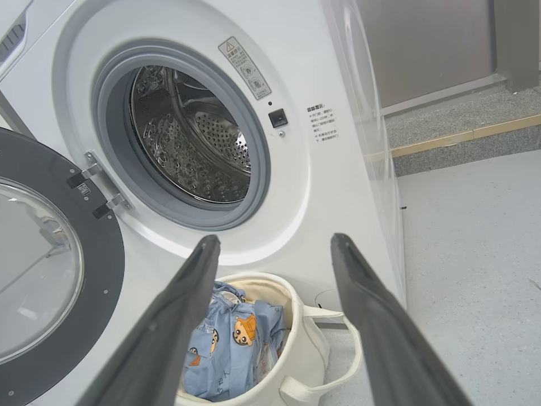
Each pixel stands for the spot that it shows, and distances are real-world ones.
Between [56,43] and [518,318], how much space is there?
89.2cm

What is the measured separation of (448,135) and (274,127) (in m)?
0.768

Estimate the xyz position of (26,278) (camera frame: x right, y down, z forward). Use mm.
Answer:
(-395, 123, 440)

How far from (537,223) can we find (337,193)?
0.576m

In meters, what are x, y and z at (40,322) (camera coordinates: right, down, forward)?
(-0.383, 0.200, 0.453)

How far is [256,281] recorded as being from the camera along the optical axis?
1.819 feet

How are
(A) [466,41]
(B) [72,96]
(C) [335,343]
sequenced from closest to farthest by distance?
(B) [72,96], (C) [335,343], (A) [466,41]

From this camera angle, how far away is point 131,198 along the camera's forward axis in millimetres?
583

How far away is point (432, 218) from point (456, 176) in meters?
0.218

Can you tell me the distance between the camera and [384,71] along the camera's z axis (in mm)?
1048

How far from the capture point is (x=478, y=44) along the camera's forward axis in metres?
0.922

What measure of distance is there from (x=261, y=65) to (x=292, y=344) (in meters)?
0.369

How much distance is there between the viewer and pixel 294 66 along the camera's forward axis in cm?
31.5

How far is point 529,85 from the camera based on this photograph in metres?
0.908

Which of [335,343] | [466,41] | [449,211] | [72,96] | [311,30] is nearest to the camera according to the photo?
[311,30]

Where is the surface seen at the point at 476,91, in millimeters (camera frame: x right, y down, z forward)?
(773, -421, 1004)

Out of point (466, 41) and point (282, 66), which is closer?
point (282, 66)

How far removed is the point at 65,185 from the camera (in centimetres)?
49.2

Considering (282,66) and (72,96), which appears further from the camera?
(72,96)

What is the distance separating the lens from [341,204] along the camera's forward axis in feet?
1.316

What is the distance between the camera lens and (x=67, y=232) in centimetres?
48.8

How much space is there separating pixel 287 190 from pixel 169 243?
33.0 cm

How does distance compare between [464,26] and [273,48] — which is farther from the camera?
[464,26]
